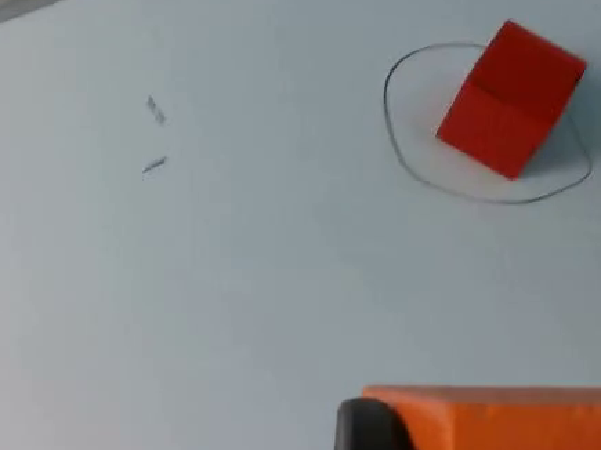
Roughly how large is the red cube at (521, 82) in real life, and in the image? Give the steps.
Real span ≈ 7.1 cm
Edge pixels: (478, 160), (545, 40)
Span in pixels = sqrt((545 - 478)^2 + (160 - 40)^2) = 137 px
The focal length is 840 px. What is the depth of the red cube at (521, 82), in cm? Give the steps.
Distance from the camera = focal length * real span / span in pixels = 840 * 7.1 / 137 = 43.5 cm
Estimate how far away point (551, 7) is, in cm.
53.7
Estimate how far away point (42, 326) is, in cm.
40.7
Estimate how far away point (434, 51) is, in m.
0.51
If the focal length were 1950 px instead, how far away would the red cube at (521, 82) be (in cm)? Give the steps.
Distance from the camera = focal length * real span / span in pixels = 1950 * 7.1 / 137 = 101.1 cm
